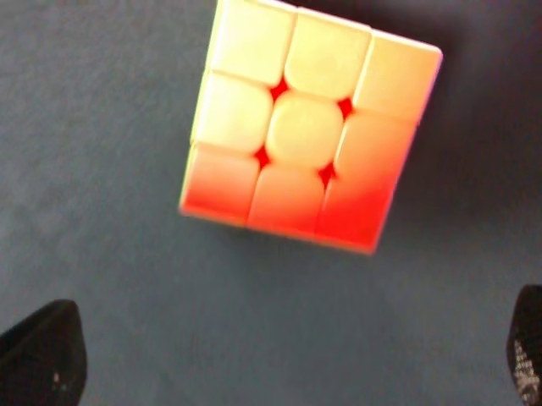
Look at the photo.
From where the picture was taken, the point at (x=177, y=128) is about 0.19 m away.
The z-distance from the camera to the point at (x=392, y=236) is 0.21 m.
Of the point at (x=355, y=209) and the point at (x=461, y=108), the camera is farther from the point at (x=461, y=108).
